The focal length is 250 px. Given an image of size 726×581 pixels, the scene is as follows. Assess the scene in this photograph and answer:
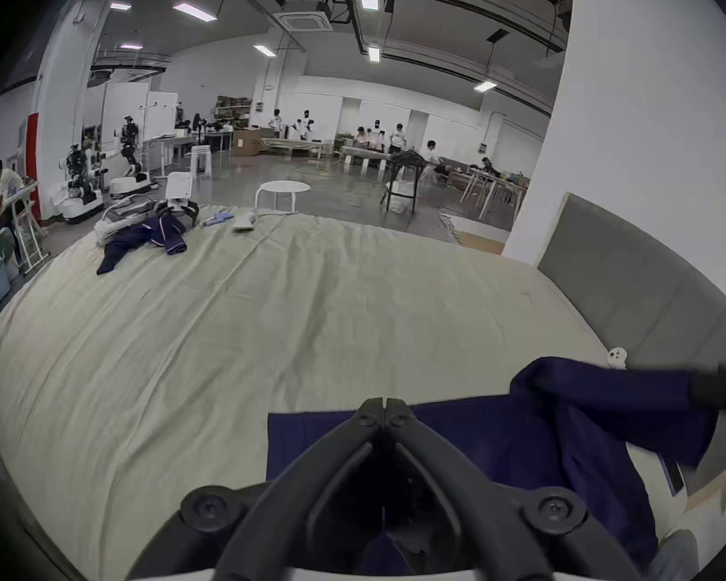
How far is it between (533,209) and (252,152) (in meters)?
7.363

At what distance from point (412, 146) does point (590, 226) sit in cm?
708.2

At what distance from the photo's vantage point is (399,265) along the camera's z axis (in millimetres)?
718

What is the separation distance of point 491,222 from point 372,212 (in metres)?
2.320

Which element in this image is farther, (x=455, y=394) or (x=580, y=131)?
(x=580, y=131)

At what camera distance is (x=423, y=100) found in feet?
19.142

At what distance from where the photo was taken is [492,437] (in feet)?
0.981

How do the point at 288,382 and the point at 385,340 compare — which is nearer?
the point at 288,382

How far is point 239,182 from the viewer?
3369 millimetres

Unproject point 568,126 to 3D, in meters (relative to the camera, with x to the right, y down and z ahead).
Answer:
(1.029, -0.871, 0.825)

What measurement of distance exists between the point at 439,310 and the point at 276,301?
35.9 cm

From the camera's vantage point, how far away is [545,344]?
0.517m

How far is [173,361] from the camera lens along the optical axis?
0.327m

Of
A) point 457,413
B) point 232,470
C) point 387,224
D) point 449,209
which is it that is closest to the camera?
point 232,470

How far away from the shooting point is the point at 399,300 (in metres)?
0.569

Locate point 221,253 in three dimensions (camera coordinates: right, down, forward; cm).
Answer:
(-38.0, -10.0, 61.2)

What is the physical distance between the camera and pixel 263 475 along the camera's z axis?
23.2 centimetres

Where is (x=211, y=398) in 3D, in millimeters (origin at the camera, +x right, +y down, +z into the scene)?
(-217, 149, 298)

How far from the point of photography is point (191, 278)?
0.505 m

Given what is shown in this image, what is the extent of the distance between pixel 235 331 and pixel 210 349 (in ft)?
0.181

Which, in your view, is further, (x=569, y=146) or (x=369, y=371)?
(x=569, y=146)

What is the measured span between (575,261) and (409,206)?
256.7 cm

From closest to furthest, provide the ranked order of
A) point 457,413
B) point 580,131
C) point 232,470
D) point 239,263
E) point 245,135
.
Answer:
point 232,470 → point 457,413 → point 239,263 → point 580,131 → point 245,135
